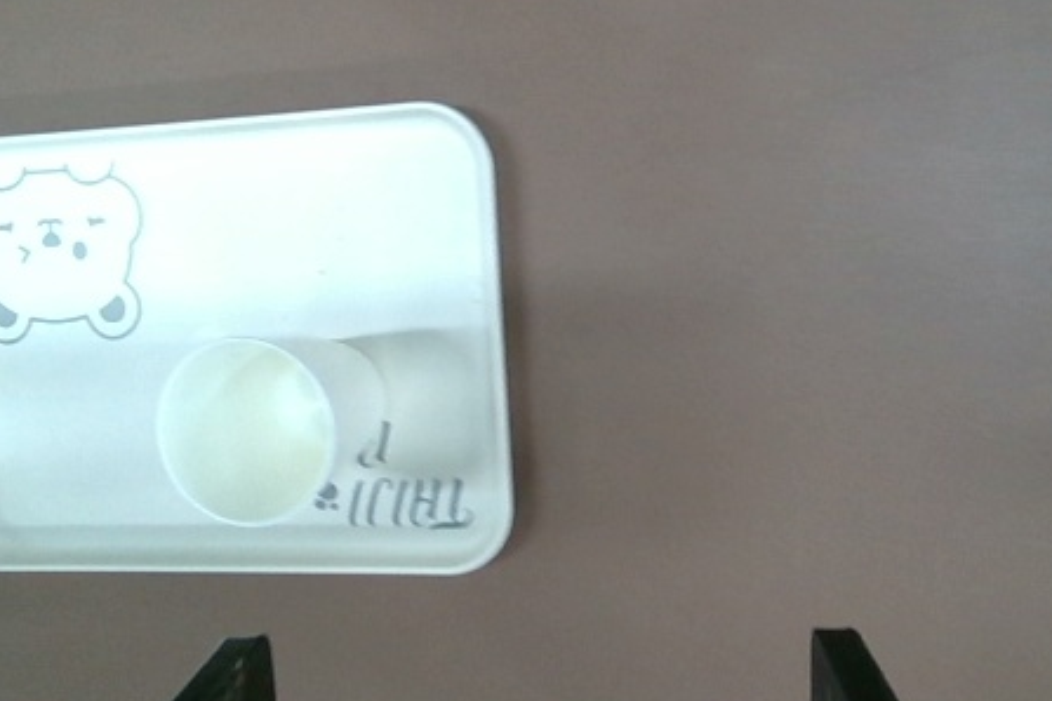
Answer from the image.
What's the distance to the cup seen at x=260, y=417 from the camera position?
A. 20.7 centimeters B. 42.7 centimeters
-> B
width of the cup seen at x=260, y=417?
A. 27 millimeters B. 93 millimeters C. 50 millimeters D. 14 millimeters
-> B
